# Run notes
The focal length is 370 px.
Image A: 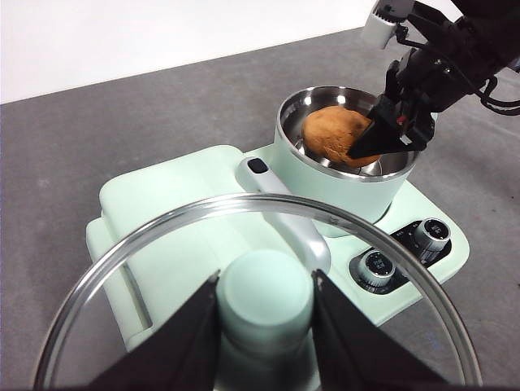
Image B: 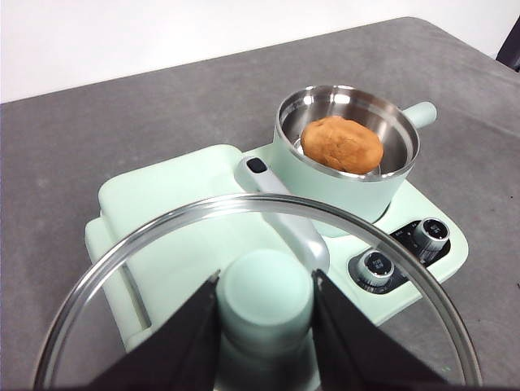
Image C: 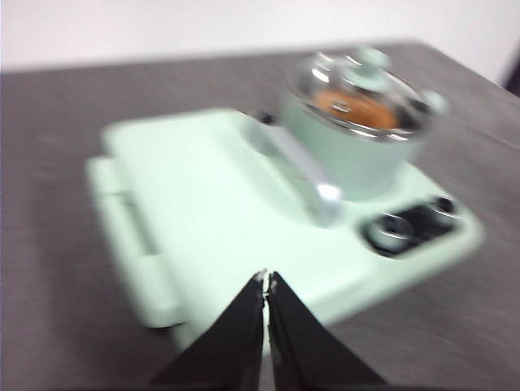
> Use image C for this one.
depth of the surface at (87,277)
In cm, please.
34.6
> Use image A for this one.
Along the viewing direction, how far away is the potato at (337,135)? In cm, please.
39.7
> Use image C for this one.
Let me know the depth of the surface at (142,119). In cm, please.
54.2
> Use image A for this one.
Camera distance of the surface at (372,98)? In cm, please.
44.4
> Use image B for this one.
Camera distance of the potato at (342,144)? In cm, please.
38.8
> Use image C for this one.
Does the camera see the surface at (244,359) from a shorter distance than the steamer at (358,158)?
Yep
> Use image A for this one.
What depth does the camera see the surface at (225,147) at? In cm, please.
43.5
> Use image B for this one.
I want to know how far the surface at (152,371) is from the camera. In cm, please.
7.2
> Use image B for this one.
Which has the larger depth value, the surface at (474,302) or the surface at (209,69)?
surface at (209,69)
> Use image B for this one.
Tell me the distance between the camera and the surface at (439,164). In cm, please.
59.6
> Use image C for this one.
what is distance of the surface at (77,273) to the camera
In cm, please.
34.7
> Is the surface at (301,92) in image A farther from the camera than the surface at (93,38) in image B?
Nope
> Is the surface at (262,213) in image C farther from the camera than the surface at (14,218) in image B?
Nope
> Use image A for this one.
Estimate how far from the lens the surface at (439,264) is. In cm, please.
39.6
